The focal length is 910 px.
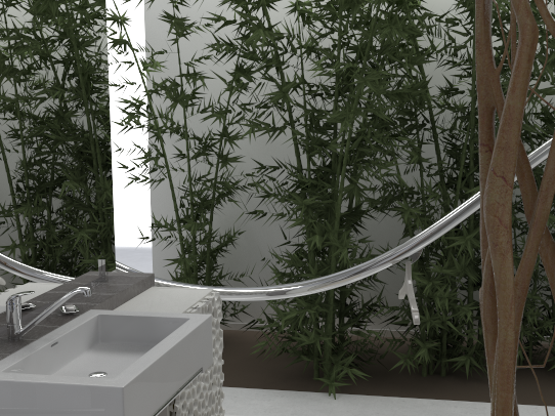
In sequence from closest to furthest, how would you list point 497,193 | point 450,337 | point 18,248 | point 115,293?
point 497,193 → point 18,248 → point 115,293 → point 450,337

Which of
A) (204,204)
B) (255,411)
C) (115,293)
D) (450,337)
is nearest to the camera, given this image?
(115,293)

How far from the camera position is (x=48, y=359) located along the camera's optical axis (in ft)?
8.07

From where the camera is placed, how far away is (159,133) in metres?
5.86

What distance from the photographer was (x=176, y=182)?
20.9 feet

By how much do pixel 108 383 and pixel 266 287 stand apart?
1.72 metres

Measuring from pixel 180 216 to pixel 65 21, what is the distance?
358 cm

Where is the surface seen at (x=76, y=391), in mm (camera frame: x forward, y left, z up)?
(2125, 463, -422)

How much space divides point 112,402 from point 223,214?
13.9 ft

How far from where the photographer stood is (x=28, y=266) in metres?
2.69

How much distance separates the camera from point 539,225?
6.29 feet

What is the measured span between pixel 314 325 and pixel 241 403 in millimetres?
694

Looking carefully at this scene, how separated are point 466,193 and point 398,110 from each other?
630mm

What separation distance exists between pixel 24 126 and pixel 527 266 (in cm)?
150

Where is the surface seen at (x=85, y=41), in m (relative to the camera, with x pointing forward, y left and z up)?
(3.01, 0.64, 0.55)

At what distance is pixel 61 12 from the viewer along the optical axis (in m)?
2.85

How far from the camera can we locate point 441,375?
17.5 feet

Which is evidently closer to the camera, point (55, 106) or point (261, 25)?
point (55, 106)

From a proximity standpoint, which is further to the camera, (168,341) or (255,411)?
(255,411)

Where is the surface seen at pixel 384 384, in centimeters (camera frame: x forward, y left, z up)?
(521, -61, -100)

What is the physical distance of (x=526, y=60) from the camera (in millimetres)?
1829

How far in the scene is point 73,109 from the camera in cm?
294

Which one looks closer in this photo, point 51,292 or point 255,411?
point 51,292
